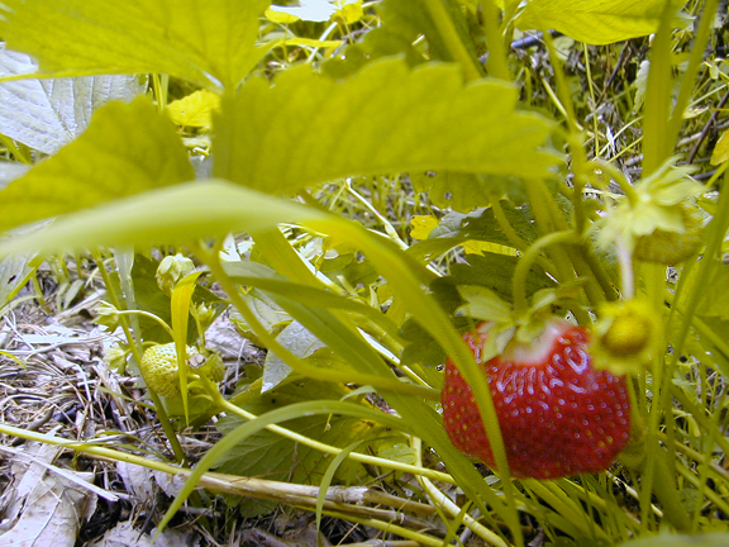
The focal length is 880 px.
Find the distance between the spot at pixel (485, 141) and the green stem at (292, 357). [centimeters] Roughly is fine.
5 cm
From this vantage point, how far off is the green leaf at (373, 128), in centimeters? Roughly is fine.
11 cm
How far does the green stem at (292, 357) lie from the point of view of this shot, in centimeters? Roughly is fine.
14 cm
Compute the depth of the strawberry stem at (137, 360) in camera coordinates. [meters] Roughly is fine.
0.20 m
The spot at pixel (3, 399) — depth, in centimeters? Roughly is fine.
26 cm
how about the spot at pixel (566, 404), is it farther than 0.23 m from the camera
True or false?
false
